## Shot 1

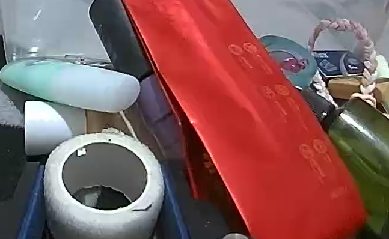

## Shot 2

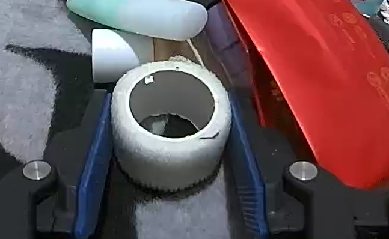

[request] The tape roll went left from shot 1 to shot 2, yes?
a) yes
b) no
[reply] b
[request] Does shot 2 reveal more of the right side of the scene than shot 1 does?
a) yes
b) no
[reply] b
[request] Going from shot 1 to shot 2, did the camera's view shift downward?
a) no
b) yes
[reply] b
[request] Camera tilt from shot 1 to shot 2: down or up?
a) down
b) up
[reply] a
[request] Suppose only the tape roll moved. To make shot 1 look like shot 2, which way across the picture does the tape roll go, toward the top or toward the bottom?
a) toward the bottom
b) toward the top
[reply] b
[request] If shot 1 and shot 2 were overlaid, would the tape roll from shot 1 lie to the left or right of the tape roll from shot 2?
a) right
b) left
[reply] b
